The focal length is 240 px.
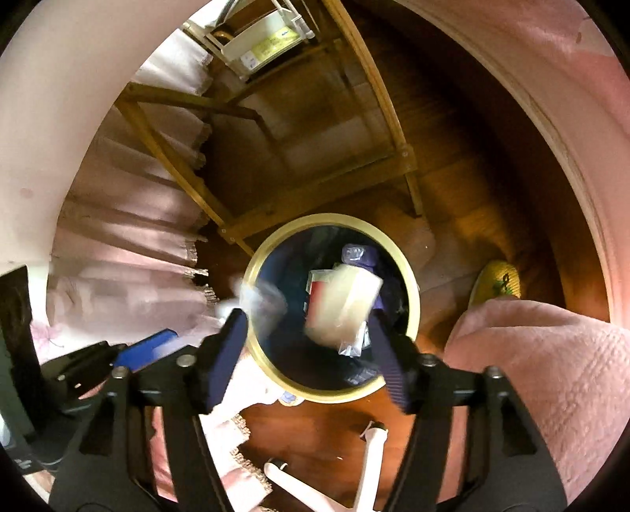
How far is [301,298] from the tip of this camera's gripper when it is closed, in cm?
32.4

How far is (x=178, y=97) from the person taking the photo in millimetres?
399

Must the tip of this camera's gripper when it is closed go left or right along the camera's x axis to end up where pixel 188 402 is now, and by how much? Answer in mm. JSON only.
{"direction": "left", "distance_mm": 37}

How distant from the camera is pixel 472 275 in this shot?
413 mm

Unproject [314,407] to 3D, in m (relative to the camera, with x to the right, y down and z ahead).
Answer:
(0.012, 0.390, 0.494)

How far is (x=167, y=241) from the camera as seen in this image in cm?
56.0

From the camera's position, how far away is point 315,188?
0.413 metres

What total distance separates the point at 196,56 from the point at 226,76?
242mm

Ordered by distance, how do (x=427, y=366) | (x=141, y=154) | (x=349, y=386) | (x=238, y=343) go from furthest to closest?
1. (x=141, y=154)
2. (x=349, y=386)
3. (x=238, y=343)
4. (x=427, y=366)

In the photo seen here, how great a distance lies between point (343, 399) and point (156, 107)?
83.4 cm

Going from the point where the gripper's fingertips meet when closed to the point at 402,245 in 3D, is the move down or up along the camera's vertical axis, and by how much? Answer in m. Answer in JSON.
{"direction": "up", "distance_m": 0.039}

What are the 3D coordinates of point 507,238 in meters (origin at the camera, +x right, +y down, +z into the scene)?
(0.422, -0.018, 0.386)

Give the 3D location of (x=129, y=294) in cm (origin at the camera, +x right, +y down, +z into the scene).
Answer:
(-36.9, 9.8, 39.0)

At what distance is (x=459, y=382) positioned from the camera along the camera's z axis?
0.062 metres

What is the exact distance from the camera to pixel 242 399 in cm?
34.8

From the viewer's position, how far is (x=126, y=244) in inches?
17.04

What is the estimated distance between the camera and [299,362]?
1.127 feet

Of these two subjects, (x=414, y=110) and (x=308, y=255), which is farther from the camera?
(x=414, y=110)

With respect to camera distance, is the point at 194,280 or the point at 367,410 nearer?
the point at 367,410

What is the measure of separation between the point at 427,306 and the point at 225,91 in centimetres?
106.0

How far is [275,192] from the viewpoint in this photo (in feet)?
2.153

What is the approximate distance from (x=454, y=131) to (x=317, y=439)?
32.87 inches

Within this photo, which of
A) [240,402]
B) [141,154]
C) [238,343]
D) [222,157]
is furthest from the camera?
[222,157]

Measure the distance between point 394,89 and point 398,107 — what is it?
7.3cm

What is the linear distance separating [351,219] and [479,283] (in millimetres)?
319

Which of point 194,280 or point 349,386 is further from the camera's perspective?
point 194,280

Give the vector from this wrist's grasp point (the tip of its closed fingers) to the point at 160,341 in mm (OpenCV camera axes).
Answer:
(-111, 34, 16)
